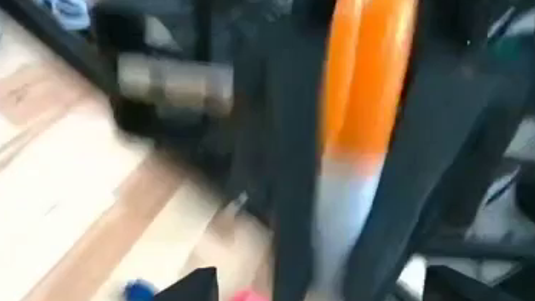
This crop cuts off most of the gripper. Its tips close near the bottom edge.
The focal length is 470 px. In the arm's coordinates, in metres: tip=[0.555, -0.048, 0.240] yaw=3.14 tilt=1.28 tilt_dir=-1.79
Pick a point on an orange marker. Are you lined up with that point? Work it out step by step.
Orange marker: at (367, 62)
Where the gripper would land, going straight down: (326, 290)
Error right in the picture ≈ -0.025 m (measured in the arm's xy plane; from this camera angle, the point appears right of the landing spot)
Error up in the picture ≈ 0.012 m
Picture right, in the arm's axes = (cos(yaw), sin(yaw)) = (cos(3.14), sin(3.14)) = (-1.000, 0.002)
Picture up, in the arm's axes = (-sin(yaw), cos(yaw)) = (-0.002, -1.000)
Move = error right · picture right + error up · picture up = -0.025 · (-1.000, 0.002) + 0.012 · (-0.002, -1.000) = (0.025, -0.012) m
New position = tip + move = (0.555, -0.048) + (0.025, -0.012) = (0.580, -0.060) m
Length of the move = √(0.025² + (-0.012)²) = 0.028 m
Lined up (within 0.02 m)? 0.028 ≥ 0.02, so no
